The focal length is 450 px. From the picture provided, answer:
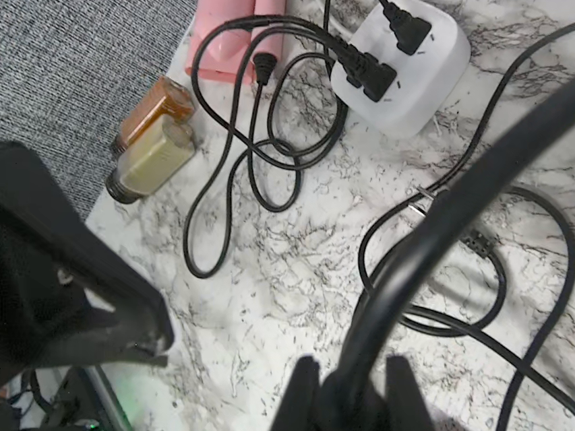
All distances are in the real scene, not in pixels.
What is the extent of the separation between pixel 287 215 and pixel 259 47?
0.583ft

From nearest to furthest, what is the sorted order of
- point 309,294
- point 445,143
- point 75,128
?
point 445,143
point 309,294
point 75,128

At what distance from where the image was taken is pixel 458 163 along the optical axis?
11.89 inches

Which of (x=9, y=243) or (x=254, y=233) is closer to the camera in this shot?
(x=9, y=243)

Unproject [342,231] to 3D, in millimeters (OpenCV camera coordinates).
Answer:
(46, 10, 367)

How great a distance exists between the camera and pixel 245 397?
395 mm

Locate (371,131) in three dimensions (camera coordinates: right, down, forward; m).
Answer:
(0.072, -0.068, 0.375)

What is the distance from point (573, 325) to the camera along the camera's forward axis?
241 mm

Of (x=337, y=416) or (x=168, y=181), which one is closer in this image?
(x=337, y=416)

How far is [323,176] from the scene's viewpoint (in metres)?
0.399

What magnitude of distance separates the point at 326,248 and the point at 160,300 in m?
0.251

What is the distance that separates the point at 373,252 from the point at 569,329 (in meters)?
0.139

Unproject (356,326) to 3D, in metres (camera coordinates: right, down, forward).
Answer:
(0.012, 0.016, 0.077)

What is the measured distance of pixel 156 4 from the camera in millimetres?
692

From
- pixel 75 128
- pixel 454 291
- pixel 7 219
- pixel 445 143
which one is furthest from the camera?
pixel 75 128

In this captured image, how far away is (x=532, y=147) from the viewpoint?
0.067 metres

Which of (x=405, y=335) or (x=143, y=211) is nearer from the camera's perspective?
(x=405, y=335)

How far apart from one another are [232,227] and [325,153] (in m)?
0.113

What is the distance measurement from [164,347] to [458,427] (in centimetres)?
21.0

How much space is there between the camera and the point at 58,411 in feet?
1.769

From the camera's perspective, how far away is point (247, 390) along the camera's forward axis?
396 millimetres

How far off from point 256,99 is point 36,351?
1.118 feet

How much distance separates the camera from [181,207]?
0.532 metres
